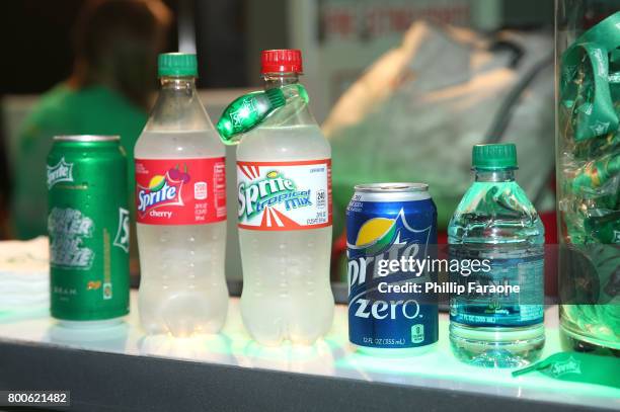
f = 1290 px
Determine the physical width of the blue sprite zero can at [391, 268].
I'd put it at 5.8 centimetres.
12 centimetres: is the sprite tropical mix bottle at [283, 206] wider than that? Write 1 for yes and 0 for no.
0
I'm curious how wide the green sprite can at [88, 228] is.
6.6 centimetres, roughly.
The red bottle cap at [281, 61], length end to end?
It's about 3.0 centimetres long.
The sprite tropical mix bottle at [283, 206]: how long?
I'd put the sprite tropical mix bottle at [283, 206] at 22.7 centimetres.
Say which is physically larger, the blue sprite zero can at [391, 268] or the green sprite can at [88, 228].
The green sprite can, by longest dimension.
